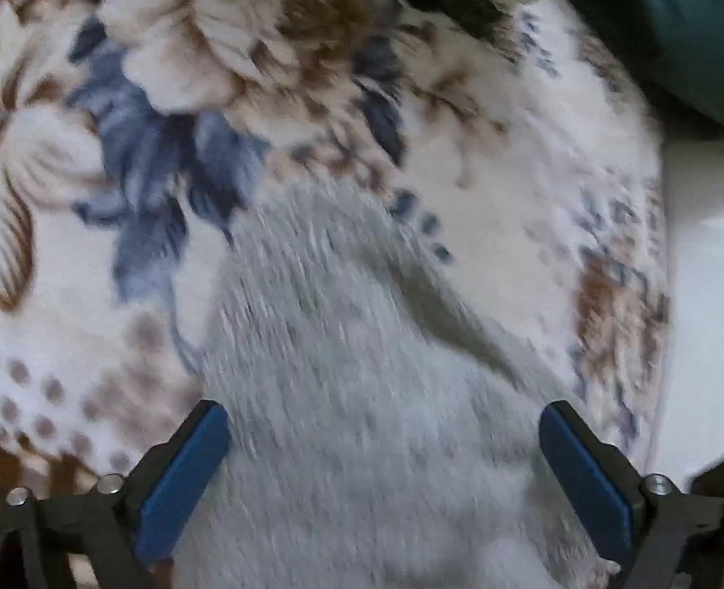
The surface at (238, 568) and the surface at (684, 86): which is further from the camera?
The surface at (684, 86).
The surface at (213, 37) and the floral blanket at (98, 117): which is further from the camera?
The surface at (213, 37).
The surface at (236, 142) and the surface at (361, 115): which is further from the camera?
The surface at (361, 115).
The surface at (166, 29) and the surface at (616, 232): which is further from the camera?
The surface at (616, 232).
